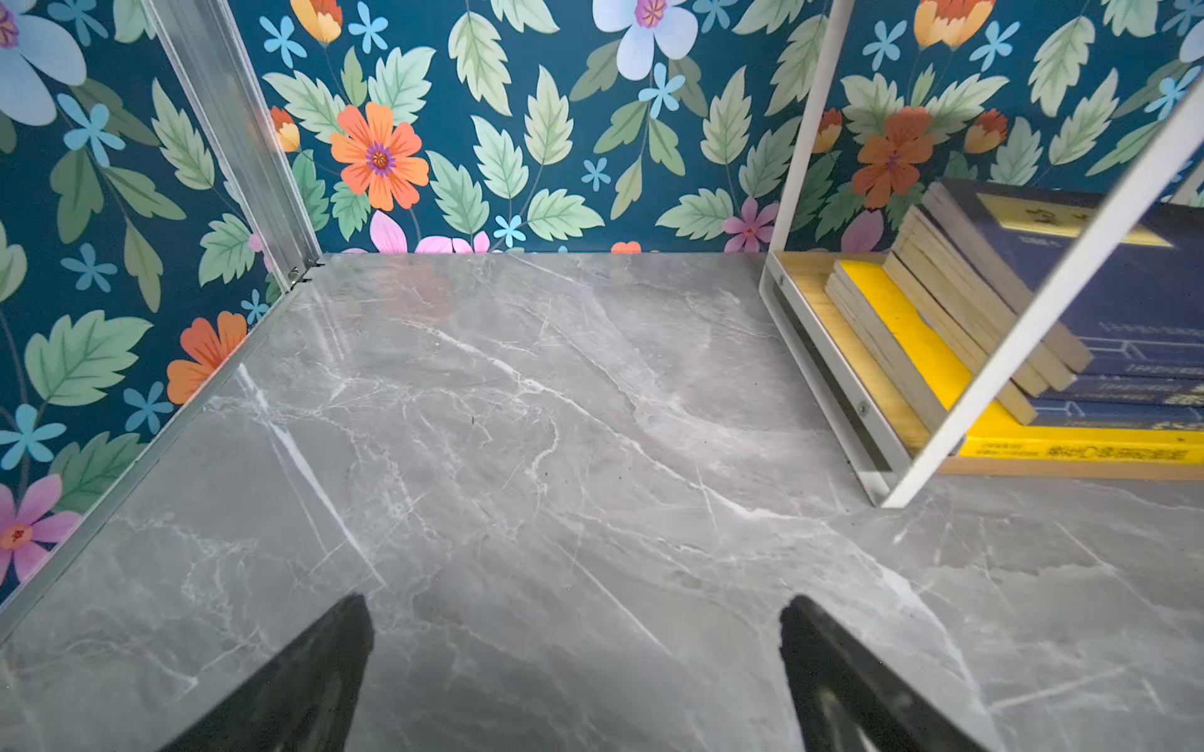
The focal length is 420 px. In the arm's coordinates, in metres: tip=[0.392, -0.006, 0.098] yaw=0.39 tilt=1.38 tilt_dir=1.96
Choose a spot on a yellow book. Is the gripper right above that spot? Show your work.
Yellow book: pixel (997, 437)
Going straight down, the gripper lands at: (581, 737)
Offset right in the picture ≈ 0.182 m
Offset up in the picture ≈ 0.087 m
Picture right, in the arm's axes = (cos(yaw), sin(yaw)) = (cos(0.39), sin(0.39)) = (0.925, 0.380)
Picture up, in the arm's axes = (-sin(yaw), cos(yaw)) = (-0.380, 0.925)
Move = offset right × picture right + offset up × picture up = 0.182 × (0.925, 0.380) + 0.087 × (-0.380, 0.925) = (0.135, 0.150) m
Target = tip + move = (0.392, -0.006) + (0.135, 0.150) = (0.527, 0.144) m
Distance to move = √(0.135² + 0.150²) = 0.202 m
Lined up (within 0.02 m)? 0.202 ≥ 0.02, so no
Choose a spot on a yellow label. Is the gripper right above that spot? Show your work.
Yellow label: pixel (1043, 217)
Going straight down, the gripper lands at: (581, 737)
Offset right in the picture ≈ 0.253 m
Offset up in the picture ≈ 0.189 m
Picture right, in the arm's axes = (cos(yaw), sin(yaw)) = (cos(0.39), sin(0.39)) = (0.925, 0.380)
Picture up, in the arm's axes = (-sin(yaw), cos(yaw)) = (-0.380, 0.925)
Move = offset right × picture right + offset up × picture up = 0.253 × (0.925, 0.380) + 0.189 × (-0.380, 0.925) = (0.162, 0.271) m
Target = tip + move = (0.392, -0.006) + (0.162, 0.271) = (0.554, 0.265) m
Distance to move = √(0.162² + 0.271²) = 0.316 m
Lined up (within 0.02 m)? 0.316 ≥ 0.02, so no
